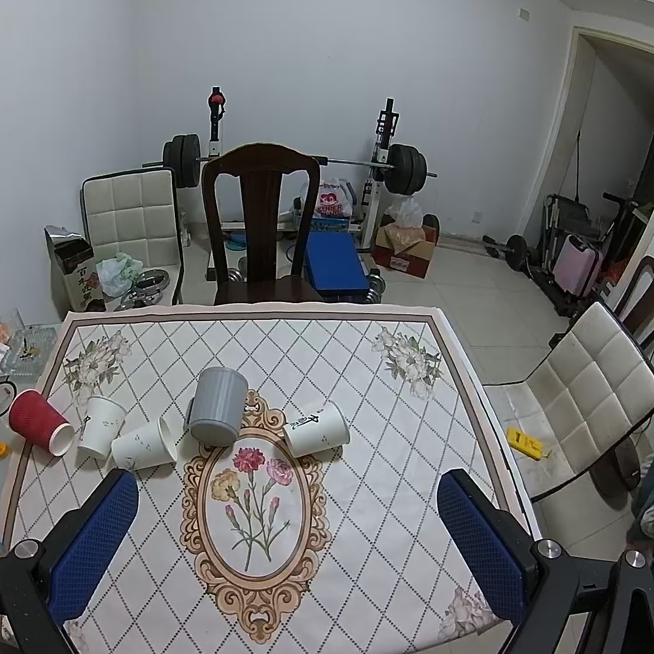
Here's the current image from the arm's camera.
Which way, left or right in the camera view, would the red cup @ (36, 421) need to slide to close the horizontal gap with the grey cup @ (218, 405)?
[A] right [B] left
A
If this image had been mistakenly mirrored left-to-right, on which side of the red cup @ (36, 421) would the grey cup @ (218, 405) appear, right or left?
[A] left [B] right
A
